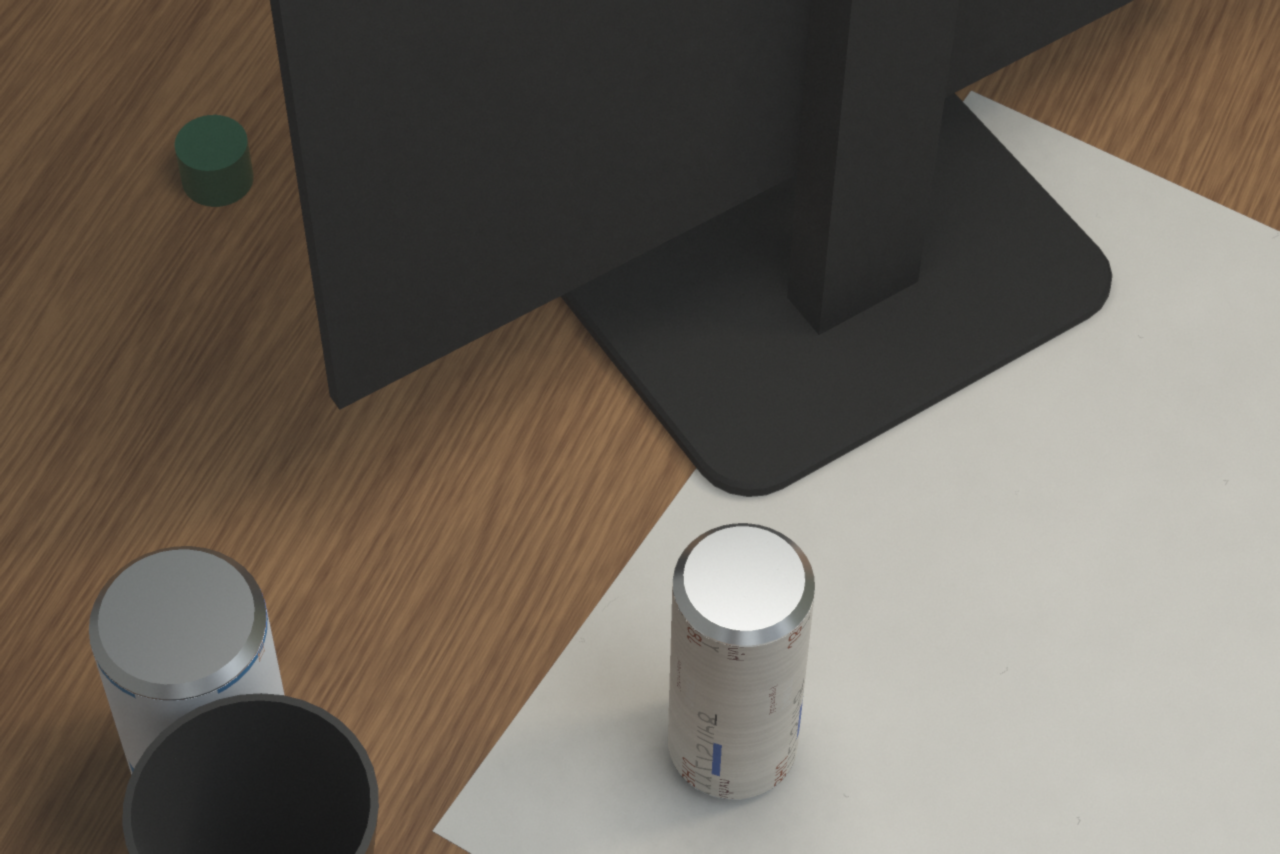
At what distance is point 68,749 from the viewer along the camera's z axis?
115.1 centimetres

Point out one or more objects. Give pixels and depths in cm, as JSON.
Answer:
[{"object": "can", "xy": [738, 659], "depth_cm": 103.9}, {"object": "monitor", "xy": [655, 139], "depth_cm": 111.8}]

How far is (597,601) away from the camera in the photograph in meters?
1.192

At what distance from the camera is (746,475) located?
1.215m

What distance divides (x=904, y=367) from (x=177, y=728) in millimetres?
386

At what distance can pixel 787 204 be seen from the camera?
1.299 m

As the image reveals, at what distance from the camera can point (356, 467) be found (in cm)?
122.9

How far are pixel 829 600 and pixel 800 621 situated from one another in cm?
15.7

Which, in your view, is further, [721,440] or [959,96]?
[959,96]

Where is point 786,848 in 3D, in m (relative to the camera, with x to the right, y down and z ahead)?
(0.059, 0.169, 1.127)

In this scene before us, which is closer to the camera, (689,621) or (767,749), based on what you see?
(689,621)

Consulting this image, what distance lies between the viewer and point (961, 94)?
1.350 meters

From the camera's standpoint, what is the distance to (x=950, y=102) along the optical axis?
4.375 feet

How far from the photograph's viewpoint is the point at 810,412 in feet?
4.047

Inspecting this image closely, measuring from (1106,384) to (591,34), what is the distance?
1.099 ft

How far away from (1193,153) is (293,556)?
0.468 m

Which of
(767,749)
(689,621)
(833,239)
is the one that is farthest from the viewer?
(833,239)

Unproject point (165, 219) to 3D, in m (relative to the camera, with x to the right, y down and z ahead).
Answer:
(-0.220, -0.096, 1.305)
